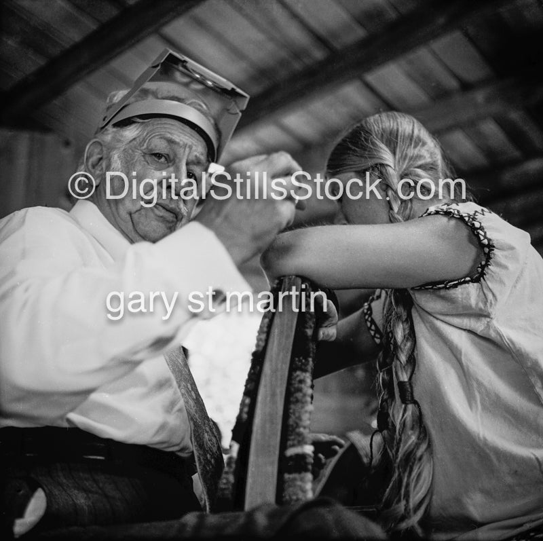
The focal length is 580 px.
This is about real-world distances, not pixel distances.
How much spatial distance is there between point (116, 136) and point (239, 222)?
1.45ft

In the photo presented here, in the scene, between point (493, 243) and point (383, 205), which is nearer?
point (493, 243)

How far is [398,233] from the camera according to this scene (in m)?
0.82

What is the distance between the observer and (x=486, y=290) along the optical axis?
2.75 ft

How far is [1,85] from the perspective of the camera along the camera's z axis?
117 cm

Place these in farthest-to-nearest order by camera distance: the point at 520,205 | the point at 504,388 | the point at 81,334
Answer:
the point at 520,205 > the point at 504,388 > the point at 81,334

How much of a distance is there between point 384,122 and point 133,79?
618 millimetres

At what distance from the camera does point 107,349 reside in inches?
24.6

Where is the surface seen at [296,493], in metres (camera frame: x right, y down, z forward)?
(0.03, 0.24, 0.61)

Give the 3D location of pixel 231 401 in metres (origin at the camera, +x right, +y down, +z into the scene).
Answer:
(-0.07, 0.23, 1.00)

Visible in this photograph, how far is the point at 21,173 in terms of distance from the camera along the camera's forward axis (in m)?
1.18

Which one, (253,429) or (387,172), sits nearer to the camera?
(253,429)

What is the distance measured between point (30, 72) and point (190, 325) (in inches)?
32.7

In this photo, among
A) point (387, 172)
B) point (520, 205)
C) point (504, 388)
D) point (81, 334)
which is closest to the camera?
point (81, 334)

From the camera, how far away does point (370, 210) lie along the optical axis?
104 centimetres

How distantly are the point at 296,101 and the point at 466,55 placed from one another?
408mm

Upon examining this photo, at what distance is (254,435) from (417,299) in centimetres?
38

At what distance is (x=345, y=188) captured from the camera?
1.05 m

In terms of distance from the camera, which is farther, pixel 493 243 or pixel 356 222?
pixel 356 222

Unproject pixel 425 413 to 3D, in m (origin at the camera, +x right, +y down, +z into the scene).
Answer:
(0.23, 0.22, 0.87)

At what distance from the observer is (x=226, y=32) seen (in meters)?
1.27

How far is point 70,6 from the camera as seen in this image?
118 cm

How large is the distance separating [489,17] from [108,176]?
2.93 feet
